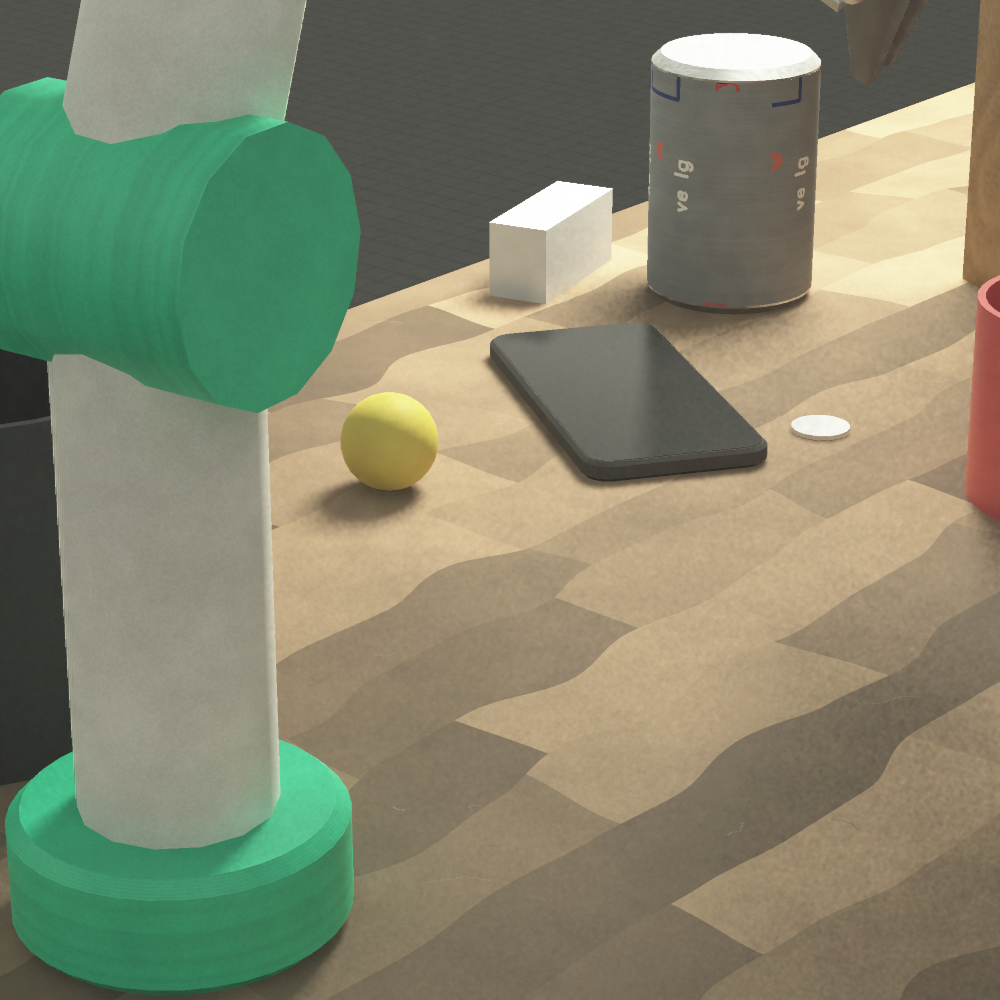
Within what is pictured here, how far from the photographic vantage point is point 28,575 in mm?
831

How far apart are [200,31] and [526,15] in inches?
207.01

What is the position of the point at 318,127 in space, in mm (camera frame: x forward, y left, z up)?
(5061, 323, 662)

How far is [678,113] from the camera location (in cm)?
122.7

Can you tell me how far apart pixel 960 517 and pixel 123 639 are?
0.414 m

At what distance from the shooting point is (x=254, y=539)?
2.399 ft

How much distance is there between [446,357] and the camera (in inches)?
47.38

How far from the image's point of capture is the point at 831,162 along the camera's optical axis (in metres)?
1.478

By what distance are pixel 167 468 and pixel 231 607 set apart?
0.144 ft

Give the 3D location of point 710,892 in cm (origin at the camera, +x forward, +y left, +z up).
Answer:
(79.7, -5.9, -11.0)

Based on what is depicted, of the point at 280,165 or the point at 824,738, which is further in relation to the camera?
the point at 824,738

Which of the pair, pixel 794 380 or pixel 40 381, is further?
pixel 794 380

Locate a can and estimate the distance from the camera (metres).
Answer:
(732, 172), 1.226 metres

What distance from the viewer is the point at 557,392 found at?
114.1cm

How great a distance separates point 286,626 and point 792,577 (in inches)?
7.03

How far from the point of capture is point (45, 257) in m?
0.686

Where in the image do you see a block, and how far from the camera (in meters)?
(550, 242), 1.261 meters

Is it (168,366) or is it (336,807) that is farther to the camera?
(336,807)

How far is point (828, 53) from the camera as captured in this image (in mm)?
5563
